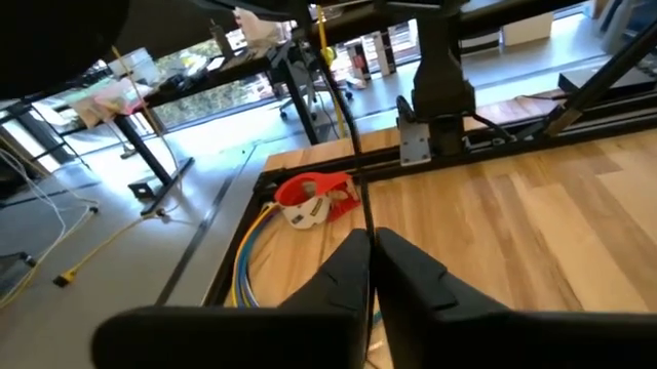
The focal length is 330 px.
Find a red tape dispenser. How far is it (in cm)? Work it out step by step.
Location: (315, 196)
Edges: (282, 210), (352, 184)
Size in pixels = √((352 - 282)² + (210 - 184)²) = 75 px
Real size ≈ 12.1 cm
Depth = focal length · real size / size in pixels = 330 · 12.1 / 75 = 53.2 cm
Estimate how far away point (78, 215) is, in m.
2.910
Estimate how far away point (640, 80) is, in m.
0.522
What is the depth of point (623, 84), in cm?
52.5
